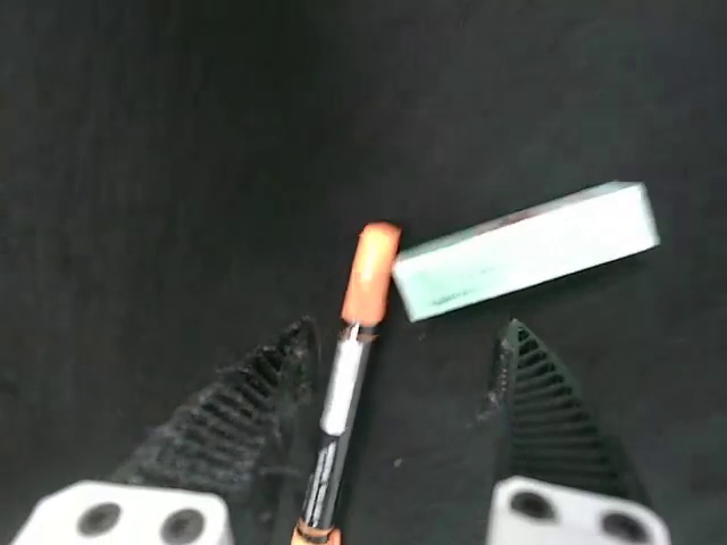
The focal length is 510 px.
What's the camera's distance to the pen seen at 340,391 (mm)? 143 millimetres
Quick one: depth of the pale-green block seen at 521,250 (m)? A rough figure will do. 0.13 metres
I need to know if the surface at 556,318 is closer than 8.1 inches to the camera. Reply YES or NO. YES
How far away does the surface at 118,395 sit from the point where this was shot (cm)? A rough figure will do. 16 centimetres
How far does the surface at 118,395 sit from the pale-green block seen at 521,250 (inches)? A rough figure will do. 5 inches
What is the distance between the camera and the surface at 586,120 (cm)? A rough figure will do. 13 centimetres
